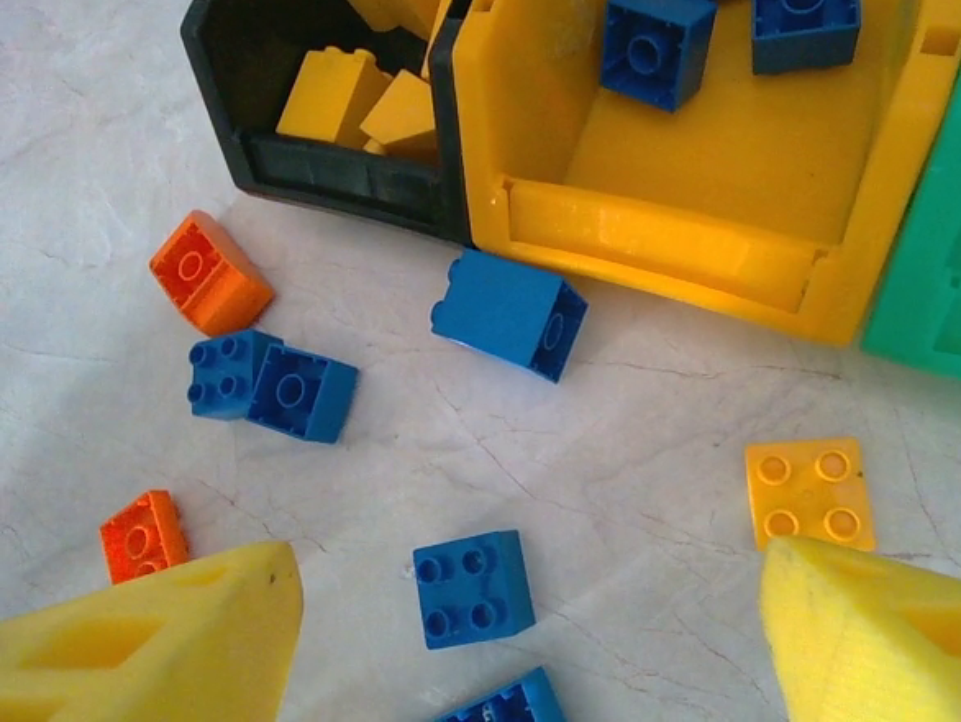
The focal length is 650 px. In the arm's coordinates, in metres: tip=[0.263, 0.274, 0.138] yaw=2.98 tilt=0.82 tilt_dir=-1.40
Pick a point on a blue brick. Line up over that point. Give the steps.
Blue brick: at (473, 586)
Where the gripper would land: (656, 550)
Gap right in the image ≈ -0.055 m
Gap up in the image ≈ -0.010 m
Image right, in the arm's axes = (cos(yaw), sin(yaw)) = (cos(2.98), sin(2.98)) = (-0.987, 0.161)
Image up, in the arm's axes = (-sin(yaw), cos(yaw)) = (-0.161, -0.987)
Move = gap right * image right + gap up * image up = -0.055 * (-0.987, 0.161) + (-0.010) * (-0.161, -0.987) = (0.056, 0.001) m
Target = tip + move = (0.263, 0.274) + (0.056, 0.001) = (0.319, 0.275) m
Length of the move = sqrt(0.056^2 + 0.001^2) = 0.056 m
Lined up already (within 0.02 m)? 0.056 >= 0.02, so no
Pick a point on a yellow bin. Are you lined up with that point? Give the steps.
Yellow bin: at (656, 246)
Where the gripper would land: (656, 550)
Gap right in the image ≈ 0.014 m
Gap up in the image ≈ 0.084 m
Image right, in the arm's axes = (cos(yaw), sin(yaw)) = (cos(2.98), sin(2.98)) = (-0.987, 0.161)
Image up, in the arm's axes = (-sin(yaw), cos(yaw)) = (-0.161, -0.987)
Move = gap right * image right + gap up * image up = 0.014 * (-0.987, 0.161) + 0.084 * (-0.161, -0.987) = (-0.027, -0.081) m
Target = tip + move = (0.263, 0.274) + (-0.027, -0.081) = (0.236, 0.193) m
Length of the move = sqrt((-0.027)^2 + (-0.081)^2) = 0.085 m
Lined up (within 0.02 m)? 0.085 >= 0.02, so no
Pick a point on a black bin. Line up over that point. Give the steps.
Black bin: at (312, 173)
Where the gripper would land: (656, 550)
Gap right in the image ≈ -0.115 m
Gap up in the image ≈ 0.139 m
Image right, in the arm's axes = (cos(yaw), sin(yaw)) = (cos(2.98), sin(2.98)) = (-0.987, 0.161)
Image up, in the arm's axes = (-sin(yaw), cos(yaw)) = (-0.161, -0.987)
Move = gap right * image right + gap up * image up = -0.115 * (-0.987, 0.161) + 0.139 * (-0.161, -0.987) = (0.091, -0.156) m
Target = tip + move = (0.263, 0.274) + (0.091, -0.156) = (0.354, 0.118) m
Length of the move = sqrt(0.091^2 + (-0.156)^2) = 0.181 m
Lined up already (within 0.02 m)? 0.181 >= 0.02, so no
